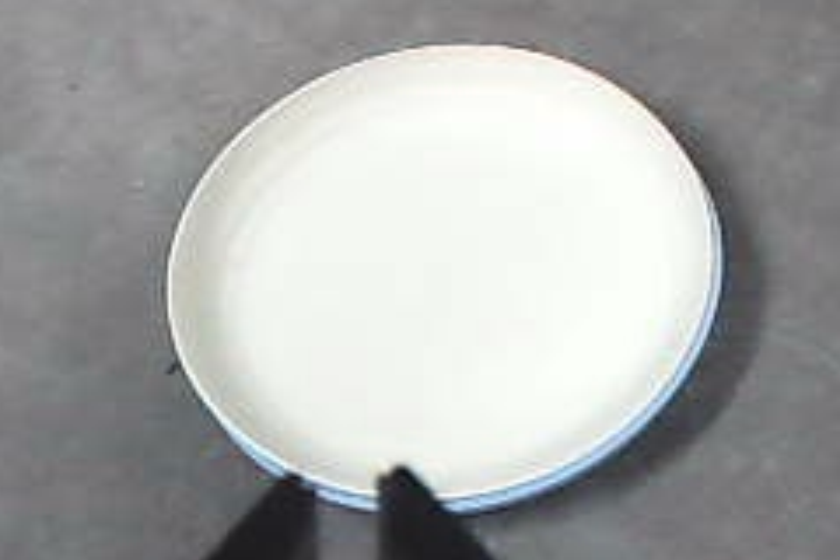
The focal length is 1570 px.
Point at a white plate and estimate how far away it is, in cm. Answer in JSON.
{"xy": [446, 271], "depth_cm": 59.5}
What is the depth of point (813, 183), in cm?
58.9
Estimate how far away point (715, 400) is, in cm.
53.9
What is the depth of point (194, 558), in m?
0.552
